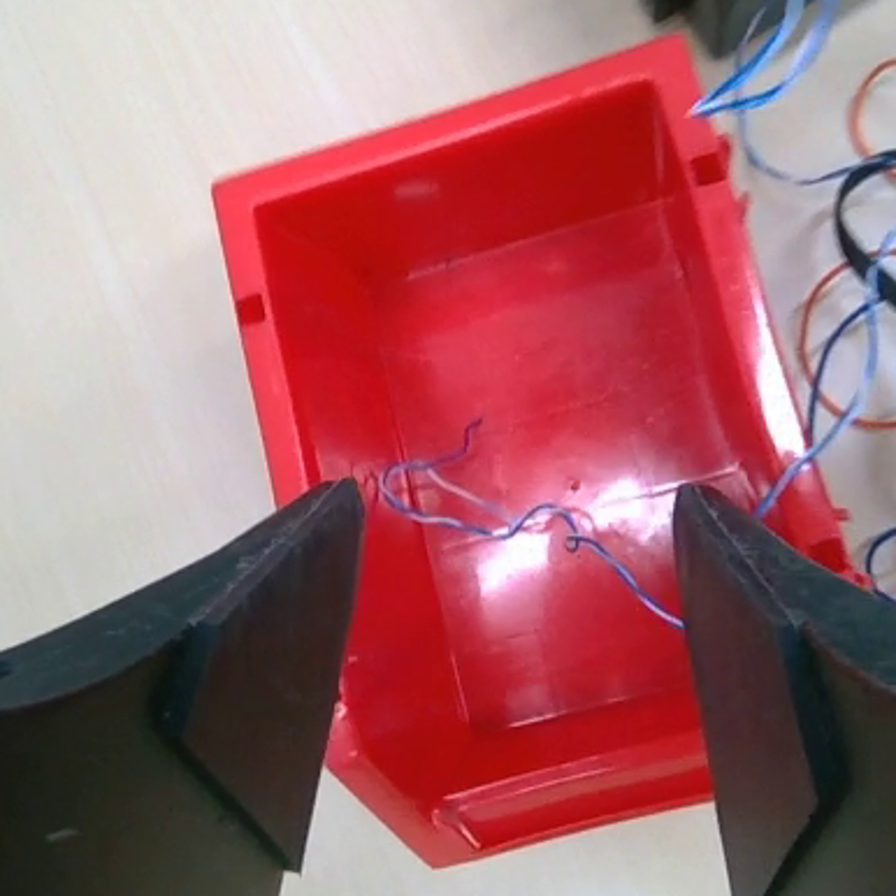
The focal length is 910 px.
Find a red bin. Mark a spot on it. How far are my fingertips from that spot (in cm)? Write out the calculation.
Where the fingertips would meet: at (514, 499), depth: about 14.9 cm
Red bin: at (497, 249), depth: about 28.6 cm
Forward = object depth - fingertip depth = 28.6 - 14.9 = 13.7 cm
Right of the fingertips: about -1.1 cm
Down from the fingertips: about -6.4 cm
Distance = sqrt(forward^2 + right^2 + down^2) = sqrt(13.7^2 + (-1.1)^2 + (-6.4)^2) = 15.2 cm
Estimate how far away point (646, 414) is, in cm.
27.3
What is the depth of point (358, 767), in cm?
20.1
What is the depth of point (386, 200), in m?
0.234
